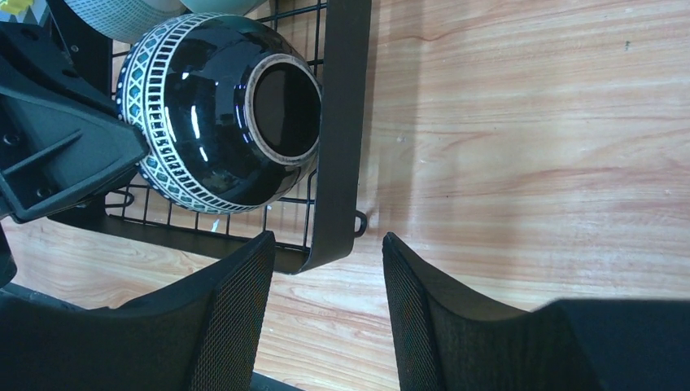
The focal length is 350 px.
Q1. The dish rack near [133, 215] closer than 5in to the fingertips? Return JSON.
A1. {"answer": false}

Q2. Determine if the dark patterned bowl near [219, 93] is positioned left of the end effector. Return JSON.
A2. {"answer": true}

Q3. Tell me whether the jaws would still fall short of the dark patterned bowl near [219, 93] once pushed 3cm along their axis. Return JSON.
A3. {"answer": true}

